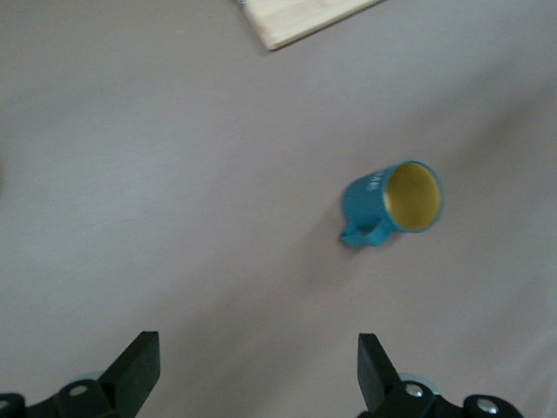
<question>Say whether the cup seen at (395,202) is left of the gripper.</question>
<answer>nope</answer>
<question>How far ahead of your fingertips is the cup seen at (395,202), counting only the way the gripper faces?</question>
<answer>26.6 cm</answer>
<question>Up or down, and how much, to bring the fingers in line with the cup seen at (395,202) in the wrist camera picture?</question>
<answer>up 5.2 cm</answer>
